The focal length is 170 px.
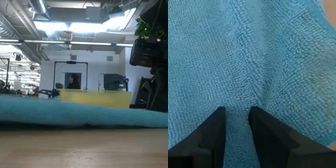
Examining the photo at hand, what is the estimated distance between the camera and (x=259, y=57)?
10.6 centimetres

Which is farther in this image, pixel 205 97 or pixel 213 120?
pixel 205 97

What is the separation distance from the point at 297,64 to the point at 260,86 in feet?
0.088

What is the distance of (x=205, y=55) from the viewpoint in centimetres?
10.6

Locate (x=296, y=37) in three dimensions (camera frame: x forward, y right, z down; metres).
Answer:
(0.110, 0.027, -0.029)

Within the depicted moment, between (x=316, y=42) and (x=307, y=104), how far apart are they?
3.9cm

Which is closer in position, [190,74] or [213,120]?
[213,120]

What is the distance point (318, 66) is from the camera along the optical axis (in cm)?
10.6

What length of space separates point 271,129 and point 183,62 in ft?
0.228

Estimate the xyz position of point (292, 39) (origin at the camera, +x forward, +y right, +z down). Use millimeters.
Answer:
(110, 25, -28)

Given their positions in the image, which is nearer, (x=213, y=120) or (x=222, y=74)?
(x=213, y=120)

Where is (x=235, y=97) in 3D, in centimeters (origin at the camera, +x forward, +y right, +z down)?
(10.1, -1.0, 0.8)

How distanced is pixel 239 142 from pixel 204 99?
3.3cm

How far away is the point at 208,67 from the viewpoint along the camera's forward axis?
0.105 meters

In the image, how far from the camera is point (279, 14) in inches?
4.57

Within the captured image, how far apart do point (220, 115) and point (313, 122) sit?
52mm

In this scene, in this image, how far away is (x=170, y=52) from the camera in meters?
0.105

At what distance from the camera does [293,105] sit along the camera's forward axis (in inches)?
3.96

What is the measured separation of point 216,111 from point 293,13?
0.080 metres

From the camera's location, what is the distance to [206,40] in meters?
0.108

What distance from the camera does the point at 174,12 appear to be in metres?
0.110
